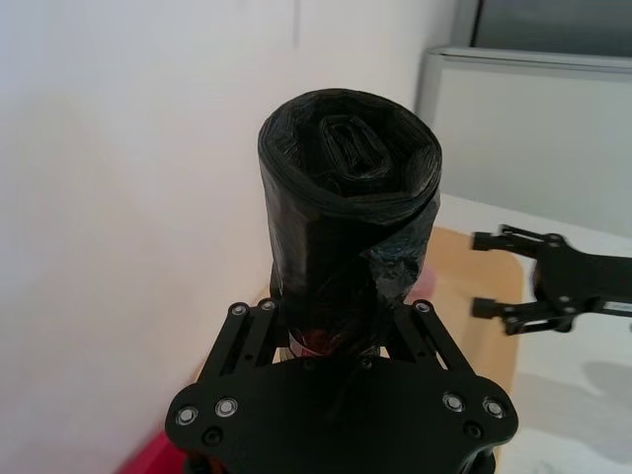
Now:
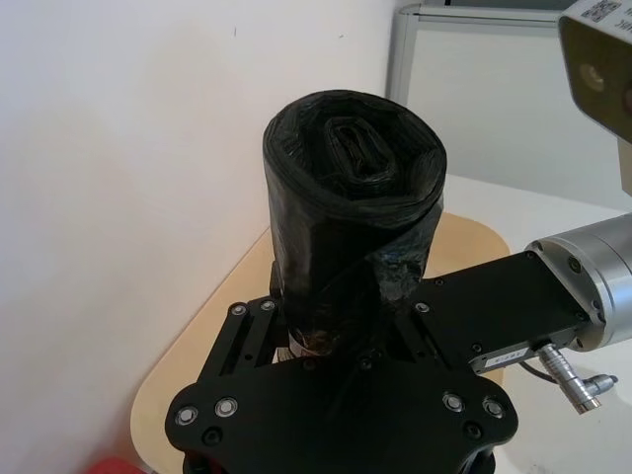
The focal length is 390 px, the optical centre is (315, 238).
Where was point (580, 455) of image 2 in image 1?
[584, 457]
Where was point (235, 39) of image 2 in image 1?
[289, 85]
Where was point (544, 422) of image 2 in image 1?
[552, 427]
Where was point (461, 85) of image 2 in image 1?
[483, 119]
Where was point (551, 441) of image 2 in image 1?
[558, 444]
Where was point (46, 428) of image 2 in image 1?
[131, 397]
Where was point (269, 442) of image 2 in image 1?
on the gripper
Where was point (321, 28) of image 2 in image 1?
[358, 71]
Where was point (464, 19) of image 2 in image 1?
[486, 61]
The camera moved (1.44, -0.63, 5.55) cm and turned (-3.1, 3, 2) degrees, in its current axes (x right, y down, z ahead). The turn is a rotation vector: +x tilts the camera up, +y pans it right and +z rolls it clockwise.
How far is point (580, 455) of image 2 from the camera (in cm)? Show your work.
Same point in image 1: (584, 457)
Lens distortion: small
Corrected for the turn = (584, 457) rotated by (3.1, -3, -2) degrees = (555, 415)
Parallax in y = 415 - 455 = -40 px
Pixels from centre = 415 - 238 = 177 px
Depth = (focal length * move down - pixels from centre * move ahead) / parallax = (390 * (-0.63) - 177 * 5.55) / (-40) = (-245.7 - 982.35) / (-40) = -1228.05 / (-40) = 30.7 cm
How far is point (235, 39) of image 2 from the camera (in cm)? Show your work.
Same point in image 1: (289, 85)
Lens distortion: small
Corrected for the turn = (289, 85) rotated by (3.1, -3, -2) degrees = (262, 61)
Parallax in x = 262 - 235 = 27 px
Pixels from centre = 262 - 315 = -53 px
Depth = (focal length * move right - pixels from centre * move ahead) / parallax = (390 * 1.44 - (-53) * 5.55) / 27 = (561.6 - (-294.15)) / 27 = 855.75 / 27 = 31.7 cm
